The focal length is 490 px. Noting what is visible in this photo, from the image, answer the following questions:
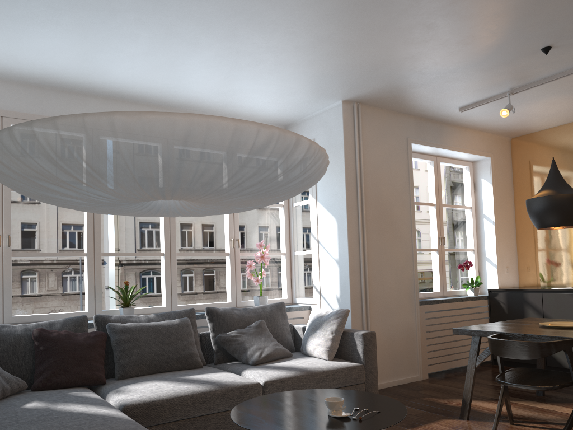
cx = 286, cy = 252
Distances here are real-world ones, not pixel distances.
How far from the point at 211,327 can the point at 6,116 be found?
2.37m

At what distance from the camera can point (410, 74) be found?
4.19 metres

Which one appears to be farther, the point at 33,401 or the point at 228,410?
the point at 228,410

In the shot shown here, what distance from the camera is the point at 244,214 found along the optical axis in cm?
5459

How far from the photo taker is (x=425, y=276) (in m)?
48.9

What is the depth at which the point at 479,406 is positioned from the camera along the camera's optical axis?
4072 mm

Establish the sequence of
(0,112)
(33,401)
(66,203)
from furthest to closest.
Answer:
(0,112) → (33,401) → (66,203)

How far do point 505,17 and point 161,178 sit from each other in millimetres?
2763

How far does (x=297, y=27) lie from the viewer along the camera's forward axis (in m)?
3.33

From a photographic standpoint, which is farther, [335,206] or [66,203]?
[335,206]

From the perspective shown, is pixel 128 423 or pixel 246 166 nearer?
pixel 246 166

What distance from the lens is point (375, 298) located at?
484 centimetres

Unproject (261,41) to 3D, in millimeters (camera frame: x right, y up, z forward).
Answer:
(-177, 1493, 3512)

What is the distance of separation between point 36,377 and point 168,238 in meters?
1.80

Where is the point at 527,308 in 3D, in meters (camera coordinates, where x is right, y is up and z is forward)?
(2.66, -0.62, 5.44)

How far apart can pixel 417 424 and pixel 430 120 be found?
3.32 m

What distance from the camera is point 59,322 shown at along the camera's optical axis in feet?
11.7

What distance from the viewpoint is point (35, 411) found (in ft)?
8.70

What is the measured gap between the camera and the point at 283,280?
3379 centimetres

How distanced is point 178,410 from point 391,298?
2.64 metres

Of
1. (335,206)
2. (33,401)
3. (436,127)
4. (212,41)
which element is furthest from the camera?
(436,127)

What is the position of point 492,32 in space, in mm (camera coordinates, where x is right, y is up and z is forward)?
(1459, 1552, 3501)

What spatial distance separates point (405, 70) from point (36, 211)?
56919mm
